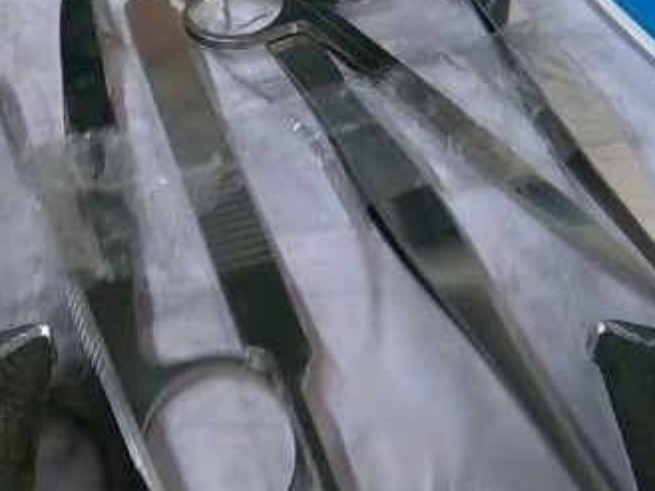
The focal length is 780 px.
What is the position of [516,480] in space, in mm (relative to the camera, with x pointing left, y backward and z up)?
(-23, -98, -29)

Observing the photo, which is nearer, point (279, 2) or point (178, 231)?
point (178, 231)

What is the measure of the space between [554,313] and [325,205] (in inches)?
1.55

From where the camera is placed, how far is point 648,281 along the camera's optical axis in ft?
0.391

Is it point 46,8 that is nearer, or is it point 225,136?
point 225,136

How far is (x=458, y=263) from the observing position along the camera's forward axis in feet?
0.397

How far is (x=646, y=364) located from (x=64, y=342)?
0.247 ft

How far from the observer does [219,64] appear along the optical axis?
0.518 ft

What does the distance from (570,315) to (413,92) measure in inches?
2.20

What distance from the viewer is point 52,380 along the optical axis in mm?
104

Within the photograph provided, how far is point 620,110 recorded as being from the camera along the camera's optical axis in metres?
0.148

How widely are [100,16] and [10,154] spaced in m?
0.044

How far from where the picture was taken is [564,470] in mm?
99

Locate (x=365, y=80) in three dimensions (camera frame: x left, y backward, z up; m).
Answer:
(-0.007, -0.154, 0.031)

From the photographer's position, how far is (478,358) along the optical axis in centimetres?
11.0

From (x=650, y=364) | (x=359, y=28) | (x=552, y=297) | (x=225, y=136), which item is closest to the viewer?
(x=650, y=364)

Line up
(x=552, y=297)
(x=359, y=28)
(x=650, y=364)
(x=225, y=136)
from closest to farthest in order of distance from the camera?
(x=650, y=364) → (x=552, y=297) → (x=225, y=136) → (x=359, y=28)

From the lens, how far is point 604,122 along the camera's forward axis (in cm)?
14.5

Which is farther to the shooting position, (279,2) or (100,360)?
(279,2)

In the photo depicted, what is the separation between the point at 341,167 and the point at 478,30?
5.1 centimetres

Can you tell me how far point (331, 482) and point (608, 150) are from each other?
78mm

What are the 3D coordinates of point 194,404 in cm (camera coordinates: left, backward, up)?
(1.8, -10.4, -2.2)

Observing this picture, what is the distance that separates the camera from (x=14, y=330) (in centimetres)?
9.4
